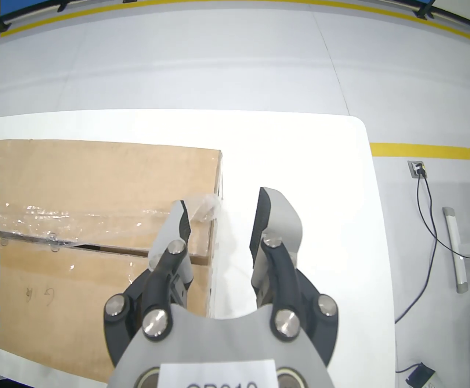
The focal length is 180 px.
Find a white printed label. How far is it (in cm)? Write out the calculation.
Position in the image: (243, 373)
Edge pixels: (159, 373), (276, 373)
Span in pixels = 276 - 159 = 117 px
Actual span ≈ 3.5 cm
Depth = focal length × actual span / span in pixels = 180 × 3.5 / 117 = 5.4 cm
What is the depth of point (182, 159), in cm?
20.6
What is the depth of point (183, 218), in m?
0.111
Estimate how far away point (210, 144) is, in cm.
39.2
